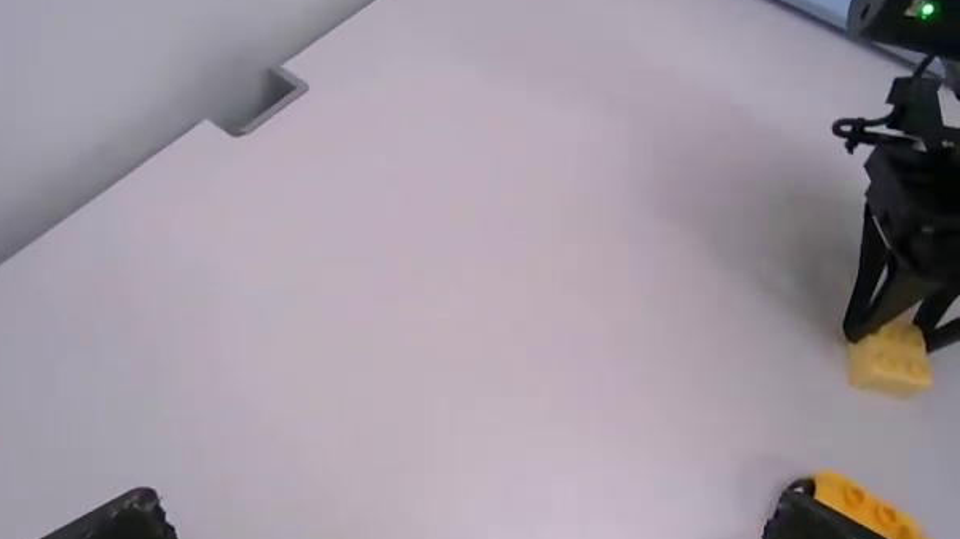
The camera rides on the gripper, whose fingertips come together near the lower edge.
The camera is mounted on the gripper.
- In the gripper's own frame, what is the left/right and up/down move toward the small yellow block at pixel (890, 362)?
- right by 0.230 meters; down by 0.104 meters
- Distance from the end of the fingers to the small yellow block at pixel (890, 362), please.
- 0.331 meters
